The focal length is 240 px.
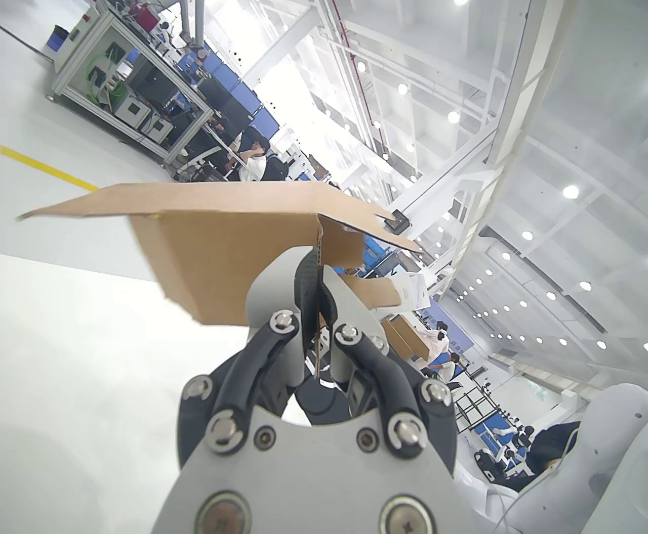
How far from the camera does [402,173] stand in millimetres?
8479

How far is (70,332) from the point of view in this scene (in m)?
0.365

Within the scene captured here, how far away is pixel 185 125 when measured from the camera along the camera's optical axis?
2.857m

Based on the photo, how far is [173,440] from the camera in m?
0.376

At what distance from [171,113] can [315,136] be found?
19.323 ft

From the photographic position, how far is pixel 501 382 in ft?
22.493

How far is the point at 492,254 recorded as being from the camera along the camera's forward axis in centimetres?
805.9

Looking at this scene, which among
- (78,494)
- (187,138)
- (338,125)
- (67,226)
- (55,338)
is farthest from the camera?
(338,125)

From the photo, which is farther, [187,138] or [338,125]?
[338,125]

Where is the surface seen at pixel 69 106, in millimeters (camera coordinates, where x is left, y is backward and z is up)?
(2275, -1999, 1511)

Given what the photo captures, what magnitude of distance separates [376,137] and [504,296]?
707.2 cm

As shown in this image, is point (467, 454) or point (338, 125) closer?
point (467, 454)

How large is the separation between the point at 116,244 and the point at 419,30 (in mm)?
8395

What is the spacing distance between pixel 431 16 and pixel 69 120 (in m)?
7.921

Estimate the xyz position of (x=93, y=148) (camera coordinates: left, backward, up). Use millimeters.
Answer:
(1887, -1915, 1027)

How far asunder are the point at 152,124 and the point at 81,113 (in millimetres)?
621

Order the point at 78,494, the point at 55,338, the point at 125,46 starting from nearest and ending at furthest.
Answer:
the point at 78,494
the point at 55,338
the point at 125,46

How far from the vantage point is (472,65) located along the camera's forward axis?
5382mm

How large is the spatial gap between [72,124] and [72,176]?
2.698 ft

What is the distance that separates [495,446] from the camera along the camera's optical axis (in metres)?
5.331

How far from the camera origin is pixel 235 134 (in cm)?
285.2

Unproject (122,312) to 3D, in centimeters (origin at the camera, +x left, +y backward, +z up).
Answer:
(38.4, -46.5, -8.5)

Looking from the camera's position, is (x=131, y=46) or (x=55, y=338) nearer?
(x=55, y=338)
